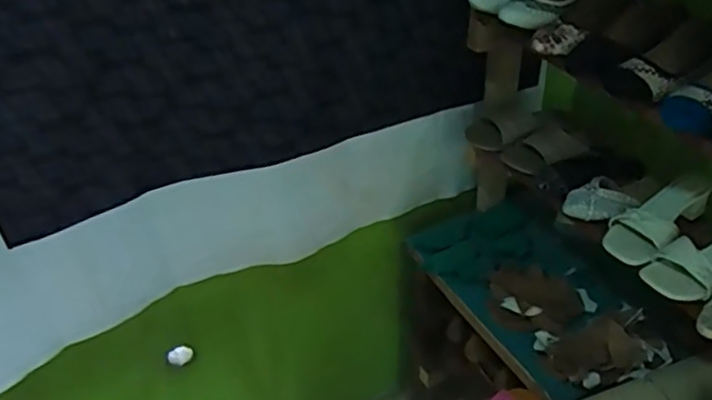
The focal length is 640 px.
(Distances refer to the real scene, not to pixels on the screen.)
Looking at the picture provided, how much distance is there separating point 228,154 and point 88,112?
0.756 ft

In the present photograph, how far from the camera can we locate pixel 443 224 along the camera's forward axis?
136.3cm

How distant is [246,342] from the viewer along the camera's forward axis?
1.405 metres

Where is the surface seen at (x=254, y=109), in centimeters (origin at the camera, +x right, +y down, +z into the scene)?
(-16.9, -15.4, 111.2)

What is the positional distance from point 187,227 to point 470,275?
1.751 feet

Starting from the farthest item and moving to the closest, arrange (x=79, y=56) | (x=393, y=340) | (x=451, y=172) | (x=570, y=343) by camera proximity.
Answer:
1. (x=393, y=340)
2. (x=451, y=172)
3. (x=570, y=343)
4. (x=79, y=56)

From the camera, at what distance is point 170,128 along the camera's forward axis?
1.078m

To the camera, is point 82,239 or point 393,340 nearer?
point 82,239

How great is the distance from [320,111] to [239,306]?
1.481ft

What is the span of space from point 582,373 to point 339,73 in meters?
0.655

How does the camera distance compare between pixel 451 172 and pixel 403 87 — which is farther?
pixel 451 172

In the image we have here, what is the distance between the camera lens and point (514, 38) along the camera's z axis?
1.074 m

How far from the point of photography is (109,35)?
0.927 m

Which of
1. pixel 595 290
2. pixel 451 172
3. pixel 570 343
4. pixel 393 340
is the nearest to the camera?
pixel 570 343

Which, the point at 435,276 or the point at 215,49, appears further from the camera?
the point at 435,276

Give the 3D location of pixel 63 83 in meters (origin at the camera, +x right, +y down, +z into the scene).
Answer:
(-0.404, -0.163, 0.948)

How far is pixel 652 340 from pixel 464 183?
1.726 ft

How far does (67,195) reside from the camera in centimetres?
104.0

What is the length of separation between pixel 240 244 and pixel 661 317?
78.8 cm

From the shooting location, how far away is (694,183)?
1.004 m

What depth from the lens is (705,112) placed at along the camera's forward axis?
0.759m

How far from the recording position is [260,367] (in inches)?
57.74

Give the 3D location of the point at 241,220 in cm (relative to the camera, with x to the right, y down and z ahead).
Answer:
(-20.8, 3.8, 121.5)
